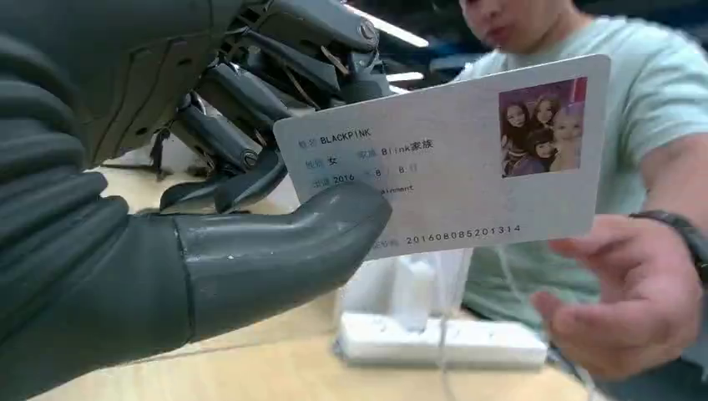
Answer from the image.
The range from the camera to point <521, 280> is 57.9 centimeters.
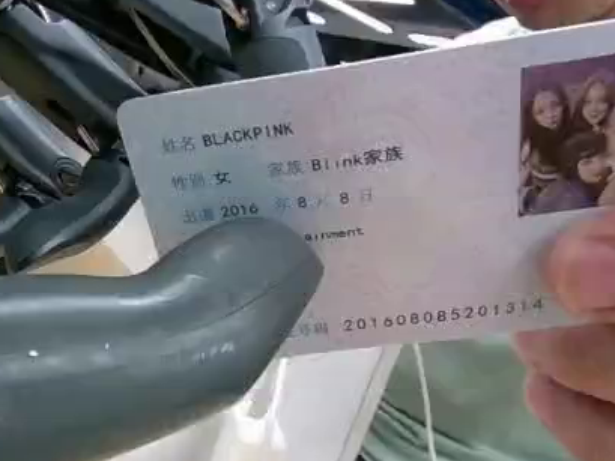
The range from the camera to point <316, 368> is 42.7 centimeters.
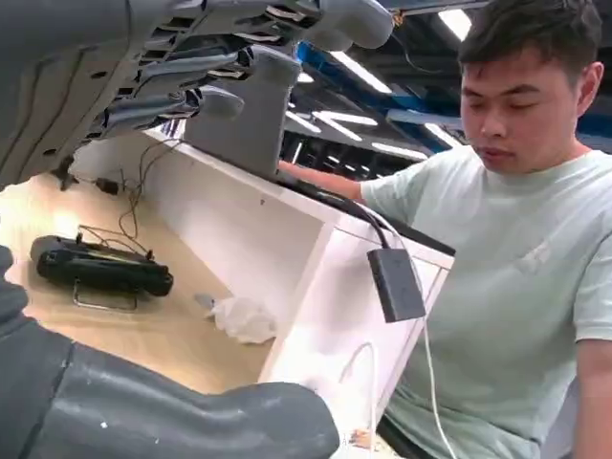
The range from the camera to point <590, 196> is 50.9 centimeters.
